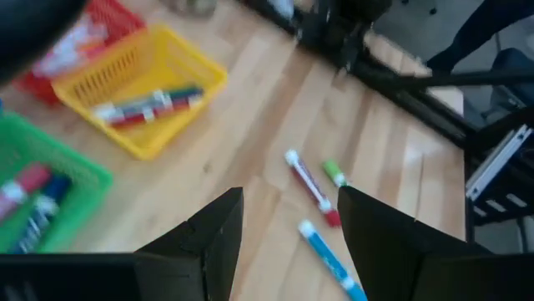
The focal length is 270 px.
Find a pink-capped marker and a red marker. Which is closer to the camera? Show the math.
Pink-capped marker: at (330, 214), depth: about 36.2 cm
Red marker: at (32, 178), depth: about 25.5 cm
Depths: 25.5 < 36.2
Closer to the camera: red marker
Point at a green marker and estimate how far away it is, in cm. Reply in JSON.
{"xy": [330, 167], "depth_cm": 39.8}
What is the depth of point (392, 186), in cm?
44.1
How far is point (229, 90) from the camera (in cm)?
40.9
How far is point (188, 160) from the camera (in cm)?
33.8
